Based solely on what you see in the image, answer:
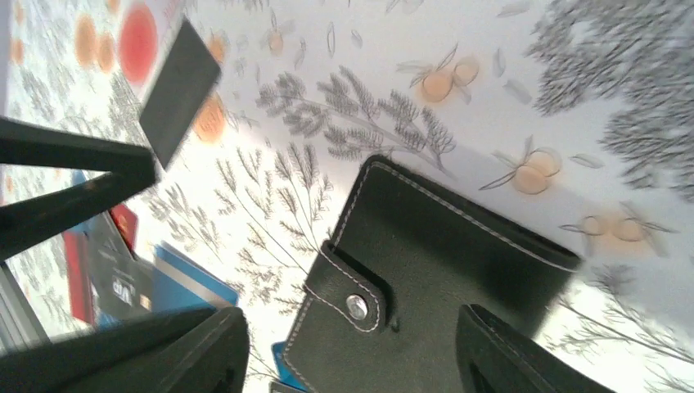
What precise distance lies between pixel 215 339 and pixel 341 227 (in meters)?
0.07

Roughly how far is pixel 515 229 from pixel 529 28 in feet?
0.21

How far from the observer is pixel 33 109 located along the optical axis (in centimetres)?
37.4

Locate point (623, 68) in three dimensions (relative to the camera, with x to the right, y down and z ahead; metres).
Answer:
(0.079, -0.038, 0.100)

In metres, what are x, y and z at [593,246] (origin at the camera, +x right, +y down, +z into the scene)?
(0.075, 0.014, 0.106)

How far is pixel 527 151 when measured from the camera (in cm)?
11.5

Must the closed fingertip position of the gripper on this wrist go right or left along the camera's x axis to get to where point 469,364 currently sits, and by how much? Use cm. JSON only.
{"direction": "right", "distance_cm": 3.1}

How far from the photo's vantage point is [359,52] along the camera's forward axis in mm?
148

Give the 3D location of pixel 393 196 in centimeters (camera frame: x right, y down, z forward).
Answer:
(1.6, -0.1, 12.8)

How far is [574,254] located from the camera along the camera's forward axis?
10.9cm

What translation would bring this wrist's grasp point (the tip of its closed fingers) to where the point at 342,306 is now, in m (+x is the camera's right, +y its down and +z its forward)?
(-0.004, 0.008, 0.041)

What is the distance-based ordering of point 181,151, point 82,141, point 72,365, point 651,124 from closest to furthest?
point 72,365 → point 651,124 → point 82,141 → point 181,151

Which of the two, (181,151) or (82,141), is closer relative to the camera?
(82,141)

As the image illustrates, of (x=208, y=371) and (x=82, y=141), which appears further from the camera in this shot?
(x=82, y=141)

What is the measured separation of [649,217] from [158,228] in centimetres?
26.5

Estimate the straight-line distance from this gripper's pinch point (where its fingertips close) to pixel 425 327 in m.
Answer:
0.04

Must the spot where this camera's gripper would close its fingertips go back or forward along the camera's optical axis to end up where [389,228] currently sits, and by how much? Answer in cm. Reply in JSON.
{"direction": "forward", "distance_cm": 3.3}

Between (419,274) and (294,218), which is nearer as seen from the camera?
(419,274)

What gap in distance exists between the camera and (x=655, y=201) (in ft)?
0.32

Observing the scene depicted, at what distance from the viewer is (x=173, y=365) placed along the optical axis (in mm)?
63

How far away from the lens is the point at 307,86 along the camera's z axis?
0.539 ft

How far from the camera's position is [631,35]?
9.8 centimetres

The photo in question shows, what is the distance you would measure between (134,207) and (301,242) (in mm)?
167

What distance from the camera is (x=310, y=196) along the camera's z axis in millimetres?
167

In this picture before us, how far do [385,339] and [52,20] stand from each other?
418mm

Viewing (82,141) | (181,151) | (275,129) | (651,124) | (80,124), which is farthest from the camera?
(80,124)
